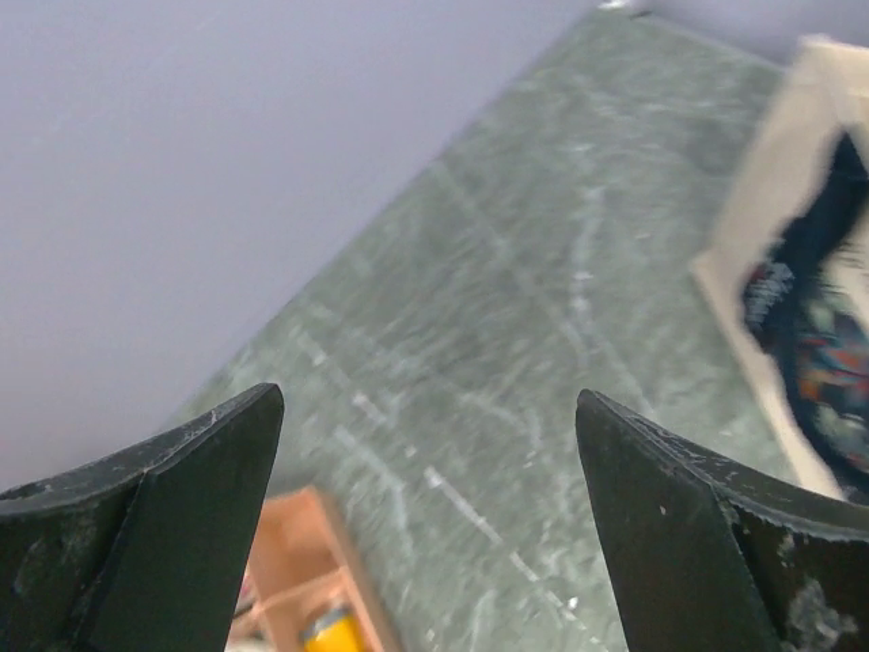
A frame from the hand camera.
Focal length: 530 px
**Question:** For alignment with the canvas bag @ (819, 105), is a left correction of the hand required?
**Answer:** No.

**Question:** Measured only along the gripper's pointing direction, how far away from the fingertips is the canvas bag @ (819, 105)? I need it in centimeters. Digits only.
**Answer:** 22.4

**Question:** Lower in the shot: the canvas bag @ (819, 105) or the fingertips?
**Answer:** The fingertips.

